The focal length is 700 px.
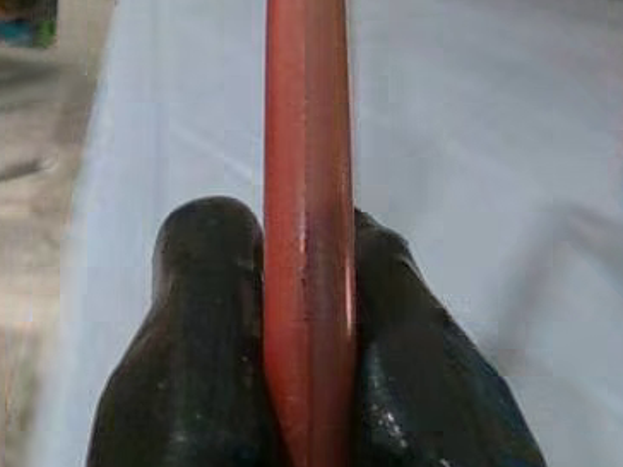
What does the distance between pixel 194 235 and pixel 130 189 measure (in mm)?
176

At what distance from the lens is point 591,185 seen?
1.166 feet

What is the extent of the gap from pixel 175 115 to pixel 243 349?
264 millimetres

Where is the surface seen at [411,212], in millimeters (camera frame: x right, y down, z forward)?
(40, -9, 289)

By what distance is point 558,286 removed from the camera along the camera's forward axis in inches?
10.46

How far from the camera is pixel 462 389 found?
64 mm

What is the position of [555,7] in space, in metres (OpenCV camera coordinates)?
(0.256, -0.239, 0.755)

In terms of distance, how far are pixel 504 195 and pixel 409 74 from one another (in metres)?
0.156

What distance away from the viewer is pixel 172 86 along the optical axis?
0.345 metres

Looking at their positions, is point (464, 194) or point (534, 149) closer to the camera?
point (464, 194)

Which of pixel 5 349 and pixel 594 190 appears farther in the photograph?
pixel 5 349

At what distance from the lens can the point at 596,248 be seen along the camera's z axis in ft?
0.977

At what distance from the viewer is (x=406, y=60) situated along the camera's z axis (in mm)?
476

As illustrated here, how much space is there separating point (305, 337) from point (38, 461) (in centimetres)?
11.9

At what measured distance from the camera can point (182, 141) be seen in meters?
0.296

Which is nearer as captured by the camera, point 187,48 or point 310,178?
point 310,178

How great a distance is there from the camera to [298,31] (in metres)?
0.074

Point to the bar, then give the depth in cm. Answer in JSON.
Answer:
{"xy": [307, 115], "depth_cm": 7.1}
